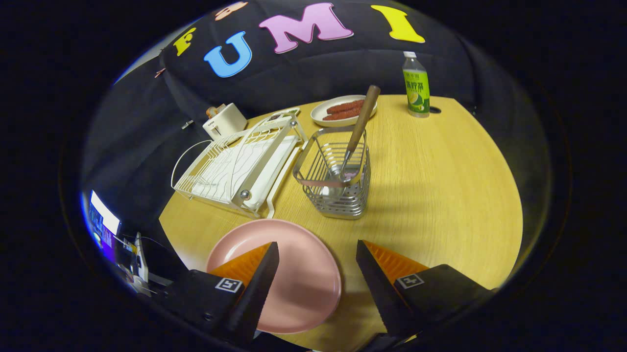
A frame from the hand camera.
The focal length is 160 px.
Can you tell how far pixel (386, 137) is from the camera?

Around 30.7 cm.

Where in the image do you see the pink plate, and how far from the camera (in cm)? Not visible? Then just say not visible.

(294, 278), 17.4 cm

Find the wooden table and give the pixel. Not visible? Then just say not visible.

(441, 195)

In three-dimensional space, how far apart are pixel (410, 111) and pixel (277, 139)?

Around 33.8 cm.

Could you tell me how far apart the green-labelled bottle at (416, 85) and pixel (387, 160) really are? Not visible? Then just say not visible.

Around 23.1 cm.

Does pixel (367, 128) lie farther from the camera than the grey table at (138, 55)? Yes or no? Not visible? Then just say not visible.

not visible

